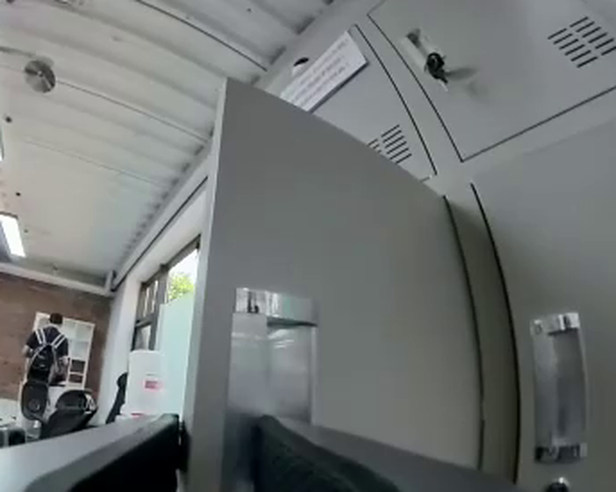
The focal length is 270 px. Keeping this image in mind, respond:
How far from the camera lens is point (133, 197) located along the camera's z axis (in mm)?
2389

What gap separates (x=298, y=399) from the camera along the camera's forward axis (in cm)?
10.9

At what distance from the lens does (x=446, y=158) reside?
0.316 m

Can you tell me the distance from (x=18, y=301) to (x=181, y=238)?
3407 millimetres

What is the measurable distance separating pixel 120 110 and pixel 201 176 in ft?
2.626

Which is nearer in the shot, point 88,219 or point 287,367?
point 287,367

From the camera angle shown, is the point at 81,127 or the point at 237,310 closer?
the point at 237,310

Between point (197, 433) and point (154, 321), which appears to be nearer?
point (197, 433)

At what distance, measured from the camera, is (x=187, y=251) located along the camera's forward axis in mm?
2816

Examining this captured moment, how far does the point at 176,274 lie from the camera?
2971 mm

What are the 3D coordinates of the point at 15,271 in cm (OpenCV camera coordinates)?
(-467.4, 24.4, 271.0)

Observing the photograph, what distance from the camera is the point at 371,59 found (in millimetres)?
454

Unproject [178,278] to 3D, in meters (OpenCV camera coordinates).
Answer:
(-1.492, 0.359, 2.882)

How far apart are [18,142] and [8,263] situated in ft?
9.775

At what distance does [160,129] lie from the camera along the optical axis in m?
1.792

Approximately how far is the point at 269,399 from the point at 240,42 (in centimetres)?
183.9

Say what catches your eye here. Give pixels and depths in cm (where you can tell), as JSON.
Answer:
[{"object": "grey panel", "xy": [351, 347]}, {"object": "recessed metal handle", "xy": [273, 365], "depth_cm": 10.8}]

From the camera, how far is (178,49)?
133.2 cm
